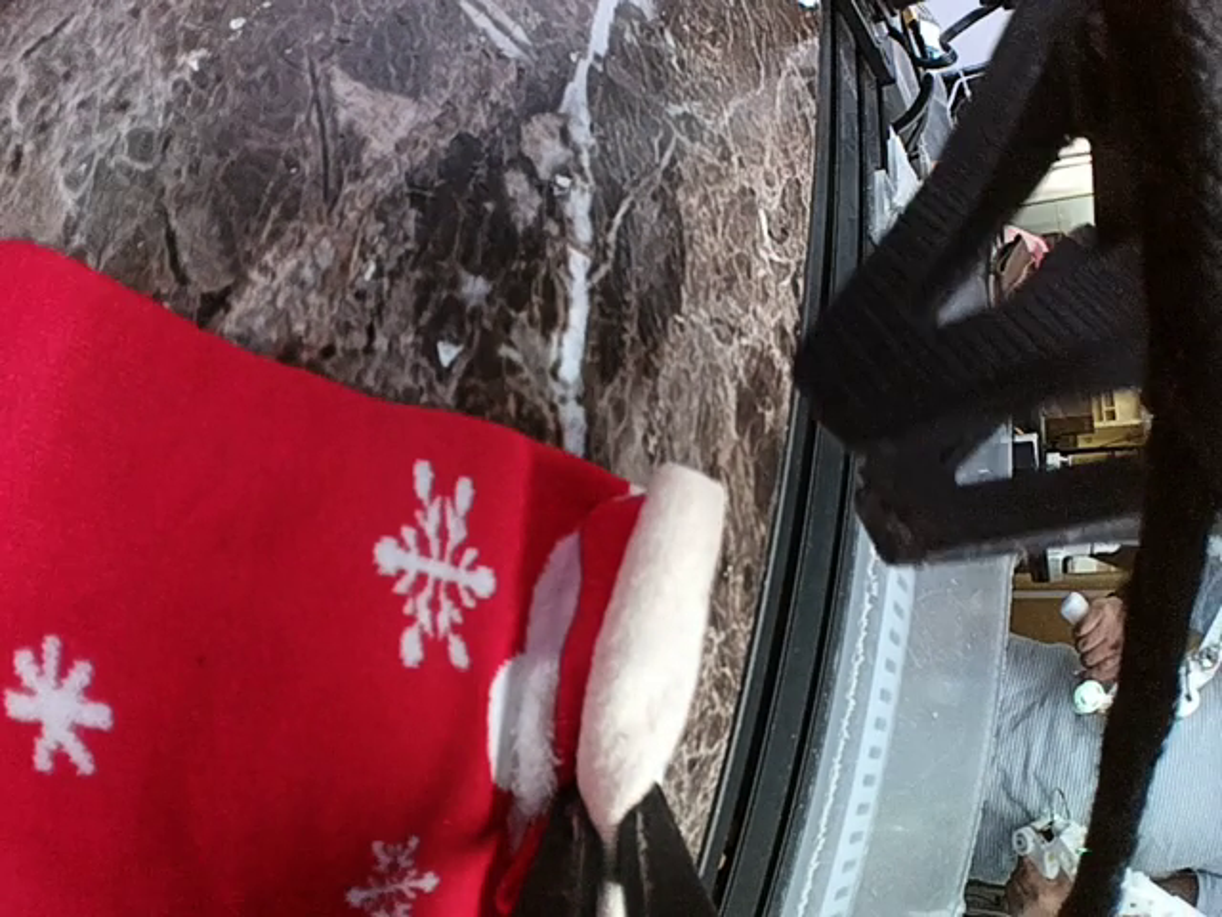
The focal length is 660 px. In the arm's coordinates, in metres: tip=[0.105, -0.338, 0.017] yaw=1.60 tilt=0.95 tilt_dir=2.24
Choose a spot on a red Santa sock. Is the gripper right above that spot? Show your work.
Red Santa sock: pixel (325, 629)
Going straight down, the gripper lands at: (558, 785)
Offset right in the picture ≈ -0.042 m
Offset up in the picture ≈ 0.031 m
Picture right, in the arm's axes = (cos(yaw), sin(yaw)) = (cos(1.60), sin(1.60)) = (-0.029, 1.000)
Picture up, in the arm's axes = (-sin(yaw), cos(yaw)) = (-1.000, -0.029)
Move = offset right · picture right + offset up · picture up = -0.042 · (-0.029, 1.000) + 0.031 · (-1.000, -0.029) = (-0.030, -0.043) m
Goal = tip + move = (0.105, -0.338) + (-0.030, -0.043) = (0.075, -0.381) m
Distance to move = √((-0.030)² + (-0.043)²) = 0.052 m
Lined up (within 0.02 m)? 0.052 ≥ 0.02, so no
